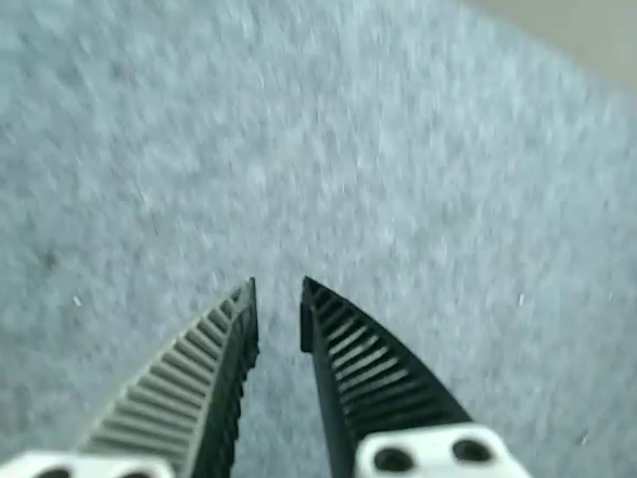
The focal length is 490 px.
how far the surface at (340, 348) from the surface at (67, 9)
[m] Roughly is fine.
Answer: 0.16 m
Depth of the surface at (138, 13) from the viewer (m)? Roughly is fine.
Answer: 0.19 m
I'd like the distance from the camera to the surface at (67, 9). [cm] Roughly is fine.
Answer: 18 cm
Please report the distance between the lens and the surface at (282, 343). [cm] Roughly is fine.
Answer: 20 cm
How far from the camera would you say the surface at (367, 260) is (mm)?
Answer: 215 mm
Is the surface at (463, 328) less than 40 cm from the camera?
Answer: Yes
